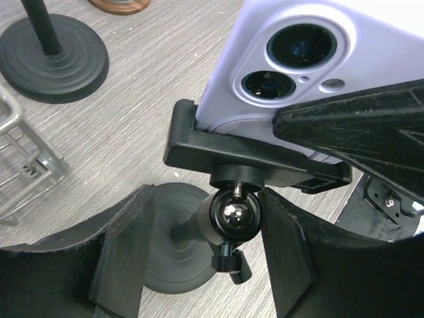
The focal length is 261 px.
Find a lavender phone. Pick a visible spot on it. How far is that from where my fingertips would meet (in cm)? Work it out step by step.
Where the fingertips would meet: at (206, 192), depth ≈ 14.9 cm
Lavender phone: at (292, 60), depth ≈ 7.0 cm
Ahead = object depth - fingertip depth = 7.0 - 14.9 = -7.9 cm
Right of the fingertips ≈ 2.5 cm
Down from the fingertips ≈ -4.5 cm
Total distance = sqrt(ahead^2 + right^2 + down^2) = sqrt((-7.9)^2 + 2.5^2 + (-4.5)^2) = 9.4 cm
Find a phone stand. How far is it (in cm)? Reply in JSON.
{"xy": [235, 213], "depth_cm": 11.8}
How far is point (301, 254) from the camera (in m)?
0.083
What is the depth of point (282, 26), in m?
0.061
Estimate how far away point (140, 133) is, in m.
0.301
